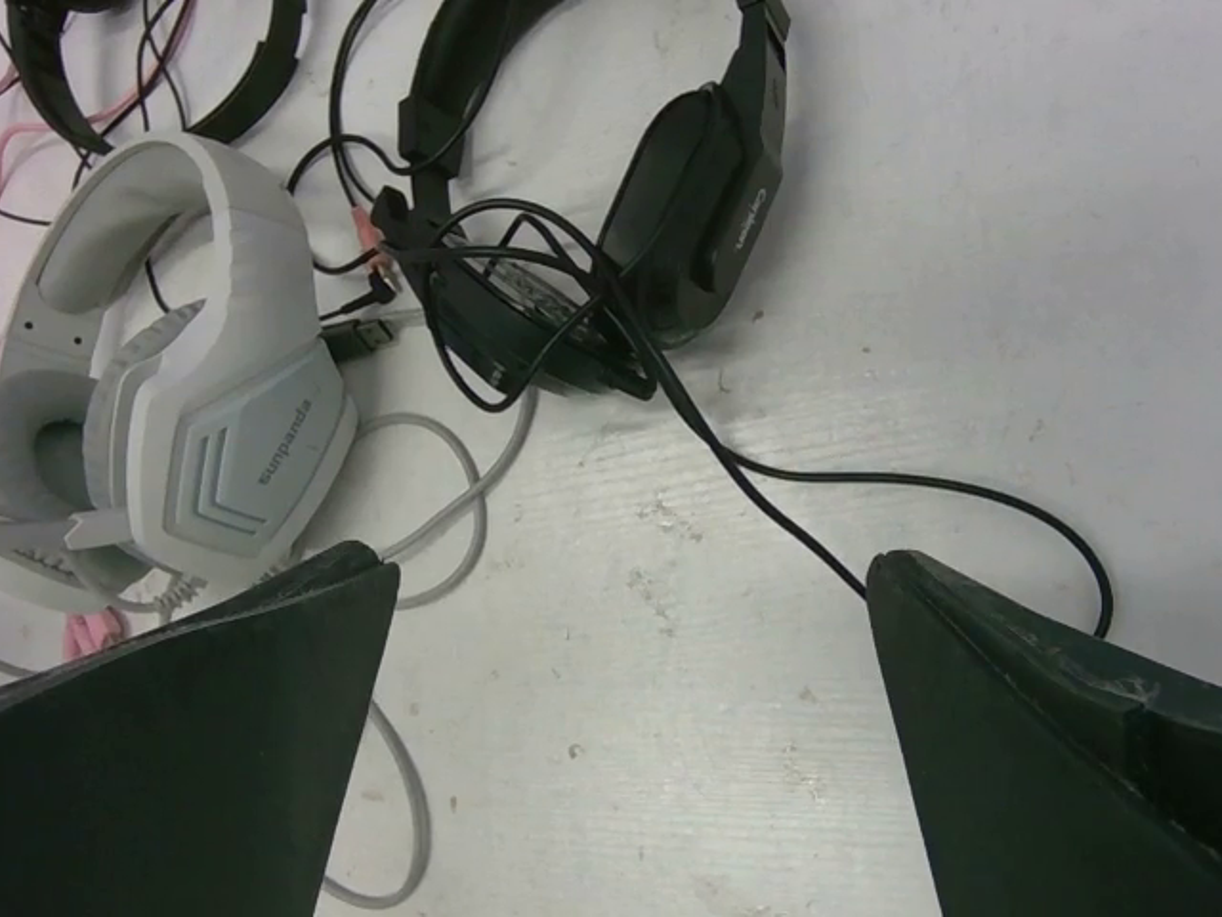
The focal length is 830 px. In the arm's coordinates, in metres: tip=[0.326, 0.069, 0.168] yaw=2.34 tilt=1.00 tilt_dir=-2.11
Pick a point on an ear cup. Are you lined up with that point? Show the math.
Ear cup: pixel (16, 425)
Spot straight below the gripper: (802, 540)
Offset right in the image ~ -0.318 m
Offset up in the image ~ 0.047 m
Image right, in the arm's axes = (cos(yaw), sin(yaw)) = (cos(2.34), sin(2.34)) = (-0.696, 0.718)
Image up, in the arm's axes = (-sin(yaw), cos(yaw)) = (-0.718, -0.696)
Move = offset right * image right + offset up * image up = -0.318 * (-0.696, 0.718) + 0.047 * (-0.718, -0.696) = (0.188, -0.261) m
Target = tip + move = (0.326, 0.069) + (0.188, -0.261) = (0.514, -0.192) m
Distance to move = sqrt(0.188**2 + (-0.261)**2) = 0.322 m
Lined up (within 0.02 m)? 0.322 >= 0.02, so no
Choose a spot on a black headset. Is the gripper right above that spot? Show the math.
Black headset: pixel (258, 86)
Spot straight below the gripper: (802, 540)
Offset right in the image ~ -0.256 m
Offset up in the image ~ 0.216 m
Image right, in the arm's axes = (cos(yaw), sin(yaw)) = (cos(2.34), sin(2.34)) = (-0.696, 0.718)
Image up, in the arm's axes = (-sin(yaw), cos(yaw)) = (-0.718, -0.696)
Move = offset right * image right + offset up * image up = -0.256 * (-0.696, 0.718) + 0.216 * (-0.718, -0.696) = (0.023, -0.334) m
Target = tip + move = (0.326, 0.069) + (0.023, -0.334) = (0.349, -0.265) m
Distance to move = sqrt(0.023**2 + (-0.334)**2) = 0.335 m
Lined up (within 0.02 m)? 0.335 >= 0.02, so no
